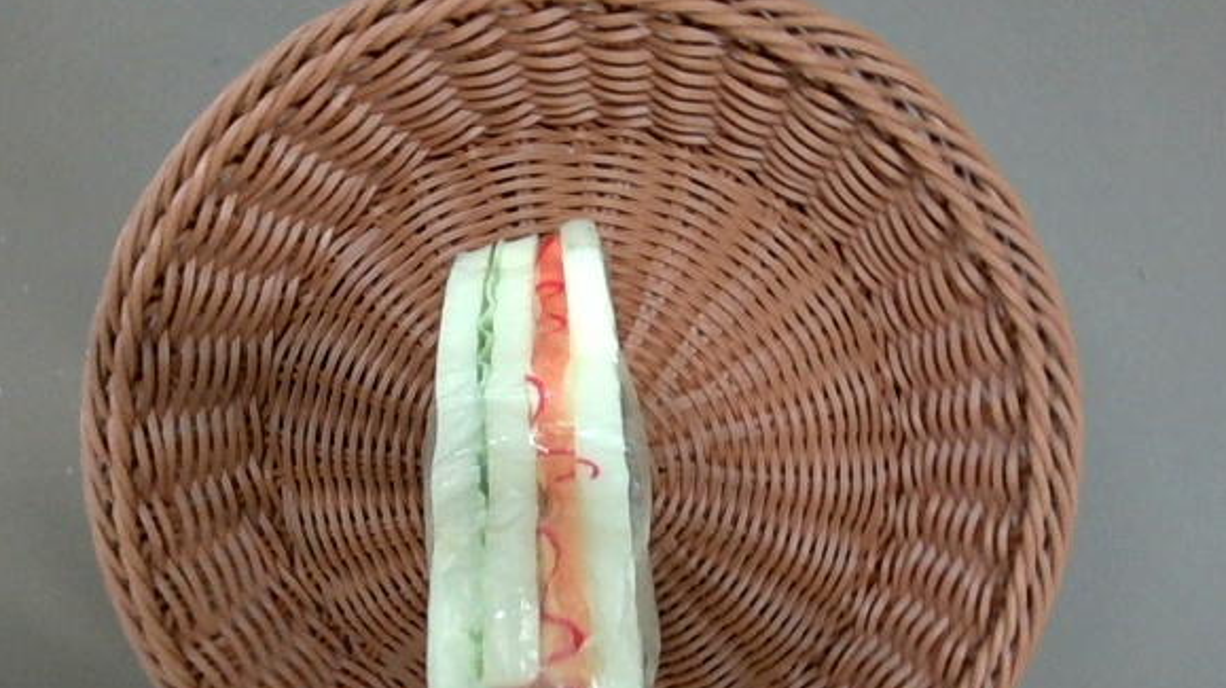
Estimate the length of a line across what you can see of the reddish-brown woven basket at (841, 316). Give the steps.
Actual span ~ 28.9 cm
Opposite edges: (83, 435), (1078, 435)
Apparent span = 1078 - 83 = 995 px
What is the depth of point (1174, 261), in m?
0.28
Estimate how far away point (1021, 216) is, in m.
0.22
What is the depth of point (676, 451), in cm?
28.1
